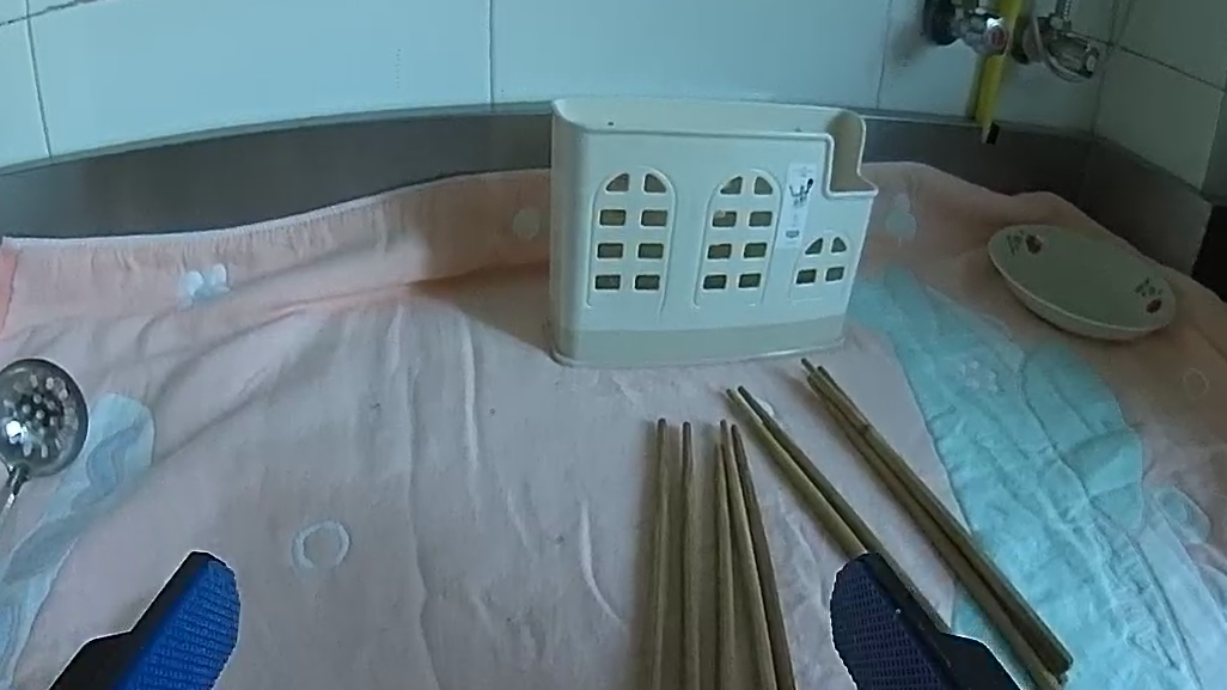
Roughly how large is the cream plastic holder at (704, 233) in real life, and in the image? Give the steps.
True size: about 15.6 cm
Opposite edges: (710, 361), (714, 100)
Size in the image = sqrt((714 - 710)^2 + (361 - 100)^2) = 261 px
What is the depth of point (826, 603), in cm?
27.9
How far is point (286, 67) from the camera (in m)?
0.454
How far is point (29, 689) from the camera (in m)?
0.221
